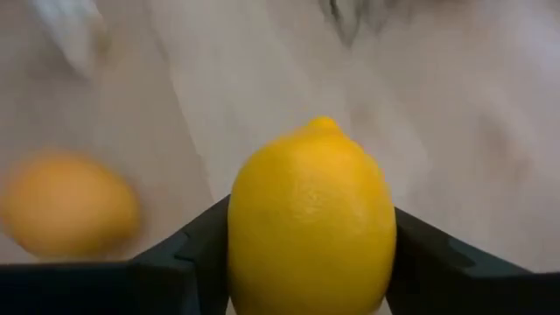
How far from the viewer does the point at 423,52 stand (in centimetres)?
20.7

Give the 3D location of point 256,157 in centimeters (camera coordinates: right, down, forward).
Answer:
(-0.7, -0.1, 8.1)

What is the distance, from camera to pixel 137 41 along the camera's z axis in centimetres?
24.6

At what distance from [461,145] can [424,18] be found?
10.8cm

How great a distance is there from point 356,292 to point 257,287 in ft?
0.08

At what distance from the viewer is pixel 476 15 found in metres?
0.21

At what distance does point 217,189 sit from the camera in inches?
7.38

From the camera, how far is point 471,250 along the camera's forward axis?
67 millimetres

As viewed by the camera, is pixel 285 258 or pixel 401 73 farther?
pixel 401 73

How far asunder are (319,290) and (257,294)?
0.60 inches

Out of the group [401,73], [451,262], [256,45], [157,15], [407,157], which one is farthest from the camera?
[157,15]

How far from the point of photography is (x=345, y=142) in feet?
0.26

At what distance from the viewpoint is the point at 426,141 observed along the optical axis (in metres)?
0.18

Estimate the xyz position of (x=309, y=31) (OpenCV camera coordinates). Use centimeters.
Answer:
(2.2, -10.2, 22.7)

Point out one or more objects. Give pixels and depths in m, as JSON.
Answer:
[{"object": "yellow lemon", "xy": [311, 220], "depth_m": 0.067}]

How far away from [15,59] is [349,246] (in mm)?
338

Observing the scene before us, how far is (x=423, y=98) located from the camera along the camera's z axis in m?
0.19
